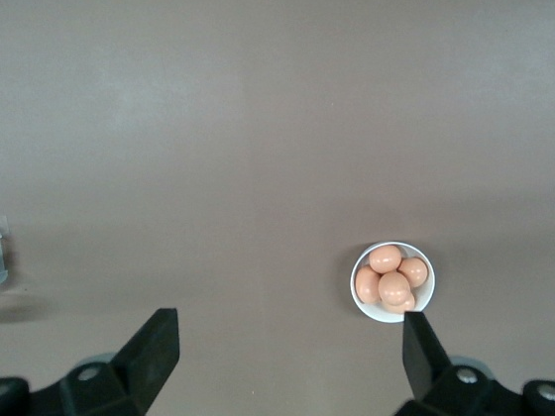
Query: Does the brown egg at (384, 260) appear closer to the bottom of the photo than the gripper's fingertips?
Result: No.
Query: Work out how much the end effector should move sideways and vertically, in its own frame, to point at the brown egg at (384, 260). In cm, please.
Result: It's 10.2 cm to the right and 9.1 cm down.
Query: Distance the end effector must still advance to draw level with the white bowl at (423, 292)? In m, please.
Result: Still 0.357 m.
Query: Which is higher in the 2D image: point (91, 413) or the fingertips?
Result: In the 2D image, the fingertips appear higher than point (91, 413).
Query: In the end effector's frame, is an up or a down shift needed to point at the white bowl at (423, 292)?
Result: Shift down.
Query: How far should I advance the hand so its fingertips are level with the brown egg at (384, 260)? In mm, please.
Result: Roughly 352 mm ahead of the tips.
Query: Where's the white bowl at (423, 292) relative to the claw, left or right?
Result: Right!
